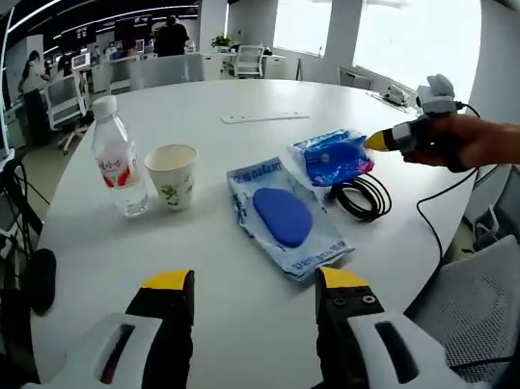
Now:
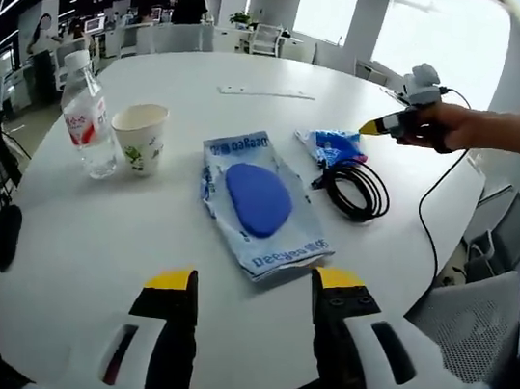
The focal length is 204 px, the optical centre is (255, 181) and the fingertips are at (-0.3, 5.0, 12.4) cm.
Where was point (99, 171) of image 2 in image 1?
[131, 209]
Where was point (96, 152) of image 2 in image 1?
[132, 192]
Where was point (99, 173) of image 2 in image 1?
[132, 211]
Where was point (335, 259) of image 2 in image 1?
[355, 255]
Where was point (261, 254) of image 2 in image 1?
[298, 259]
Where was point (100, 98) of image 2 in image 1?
[131, 142]
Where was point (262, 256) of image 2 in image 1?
[300, 261]
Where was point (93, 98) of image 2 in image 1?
[126, 143]
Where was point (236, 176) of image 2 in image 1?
[262, 200]
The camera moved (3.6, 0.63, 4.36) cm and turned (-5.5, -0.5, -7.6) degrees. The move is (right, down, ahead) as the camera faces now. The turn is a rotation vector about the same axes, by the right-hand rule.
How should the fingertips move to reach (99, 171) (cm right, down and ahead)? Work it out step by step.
Same point in image 1: (131, 209)
Lens distortion: too large to triangulate
Estimated depth ≈ 22.0 cm
Right of the camera ≈ -21.3 cm
Down from the camera ≈ -1.4 cm
Offset = (right, down, depth) − fingertips = (-21.3, -1.4, 22.0) − (-0.3, 5.0, 12.4) = (-21.0, -6.4, 9.6) cm
If I closed now, would that point be between the fingertips? no
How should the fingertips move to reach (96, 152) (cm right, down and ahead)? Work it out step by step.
Same point in image 1: (132, 192)
Lens distortion: too large to triangulate
Estimated depth ≈ 19.9 cm
Right of the camera ≈ -20.1 cm
Down from the camera ≈ -3.7 cm
Offset = (right, down, depth) − fingertips = (-20.1, -3.7, 19.9) − (-0.3, 5.0, 12.4) = (-19.8, -8.7, 7.5) cm
If I closed now, would that point be between the fingertips? no
